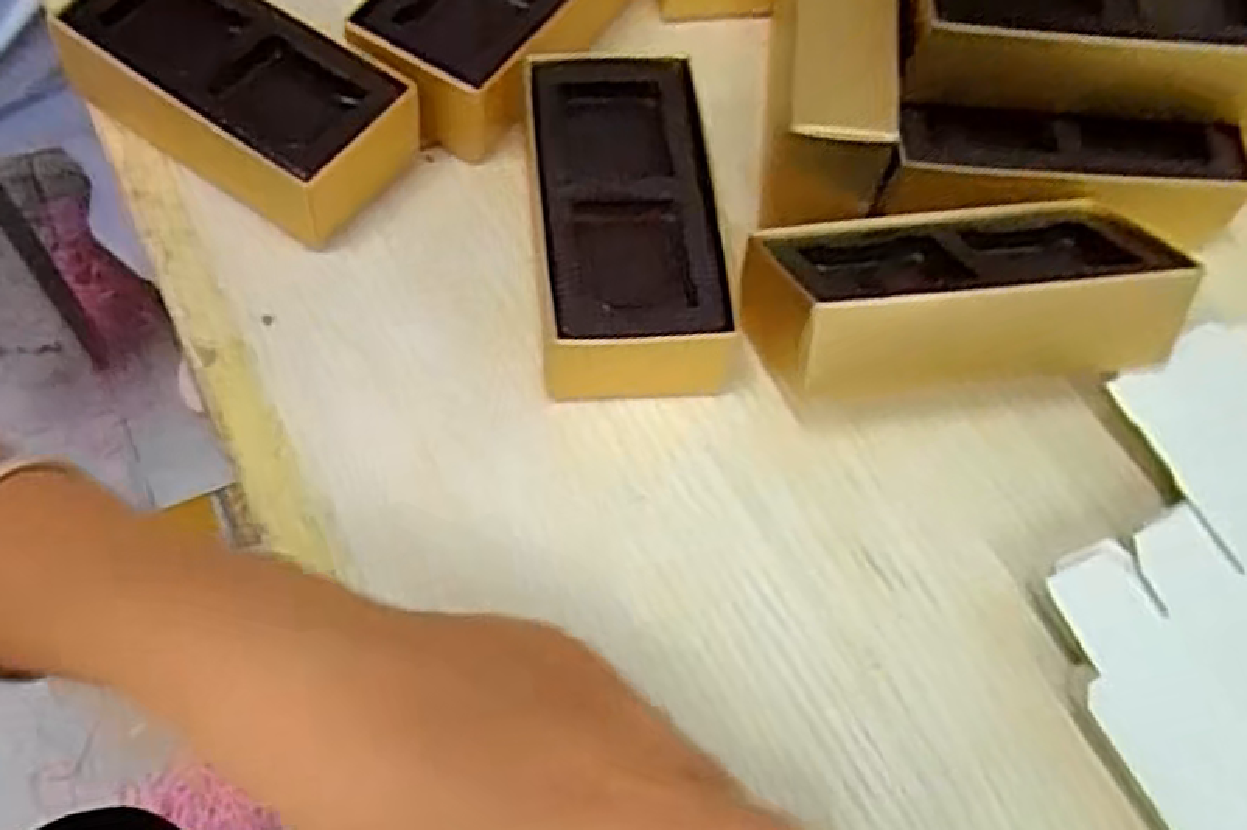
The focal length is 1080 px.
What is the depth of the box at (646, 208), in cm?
34.8
